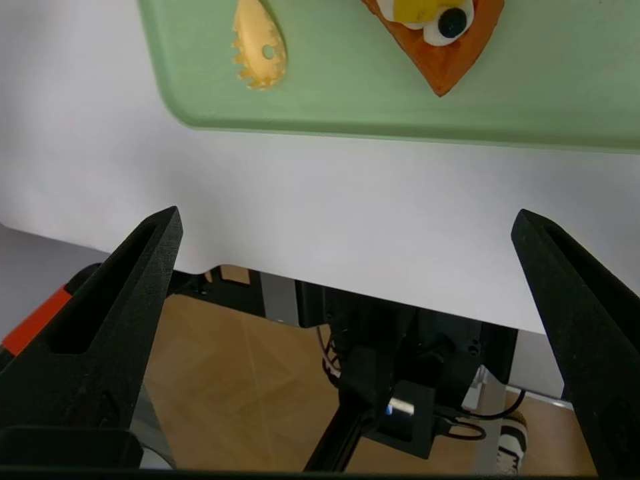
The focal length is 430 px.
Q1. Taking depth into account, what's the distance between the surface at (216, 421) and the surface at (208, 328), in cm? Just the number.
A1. 68.2

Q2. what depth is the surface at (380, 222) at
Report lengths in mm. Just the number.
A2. 336

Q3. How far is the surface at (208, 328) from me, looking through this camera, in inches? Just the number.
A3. 74.3

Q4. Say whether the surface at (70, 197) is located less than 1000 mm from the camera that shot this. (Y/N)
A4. Y

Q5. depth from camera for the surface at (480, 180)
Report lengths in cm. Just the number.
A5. 28.7

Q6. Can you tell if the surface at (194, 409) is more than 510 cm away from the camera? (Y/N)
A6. N

